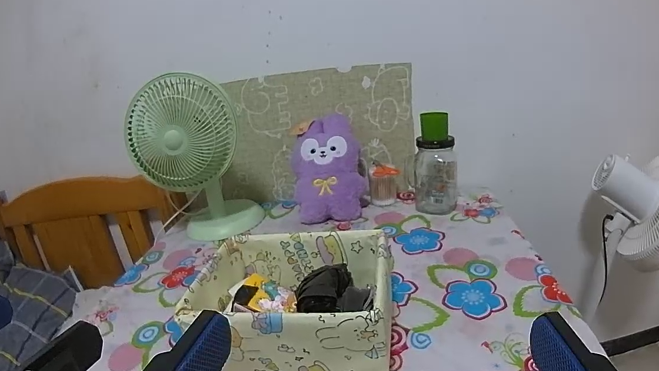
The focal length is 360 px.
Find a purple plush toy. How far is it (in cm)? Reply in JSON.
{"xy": [325, 159], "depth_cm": 67.1}
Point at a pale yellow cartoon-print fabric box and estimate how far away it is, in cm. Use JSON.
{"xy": [276, 348], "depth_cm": 29.1}
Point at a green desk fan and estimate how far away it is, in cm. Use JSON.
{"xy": [181, 132], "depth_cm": 51.9}
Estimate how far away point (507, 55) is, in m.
0.69
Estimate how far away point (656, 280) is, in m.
0.95
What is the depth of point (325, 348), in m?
0.29
